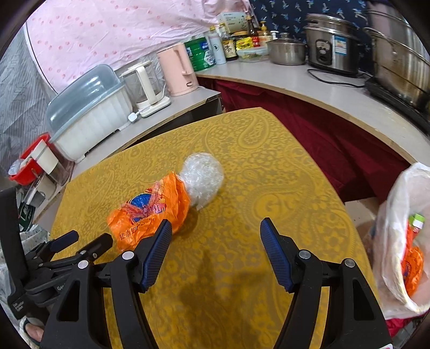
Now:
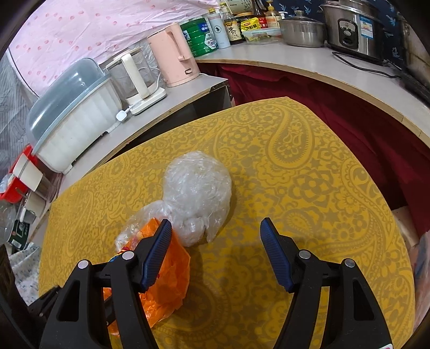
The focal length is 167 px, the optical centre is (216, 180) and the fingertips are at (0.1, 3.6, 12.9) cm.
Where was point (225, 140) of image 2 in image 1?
[212, 134]
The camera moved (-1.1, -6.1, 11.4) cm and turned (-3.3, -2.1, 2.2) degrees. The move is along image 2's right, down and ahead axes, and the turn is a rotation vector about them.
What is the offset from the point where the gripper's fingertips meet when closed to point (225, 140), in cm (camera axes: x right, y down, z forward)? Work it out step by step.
Same point in image 1: (212, 134)
Lens distortion: too large to triangulate
Depth by eye ≈ 21.6 cm
Right of the camera = (x − centre x) × depth / focal length = (225 − 216) × 21.6 / 167 = 1.2 cm
Down from the camera = (y − centre y) × depth / focal length = (140 − 180) × 21.6 / 167 = -5.2 cm
From the fingertips = (right, down, depth) − fingertips = (1.2, -5.2, 21.6) − (0.1, 3.6, 12.9) = (1.1, -8.8, 8.7) cm
Between the fingers? no
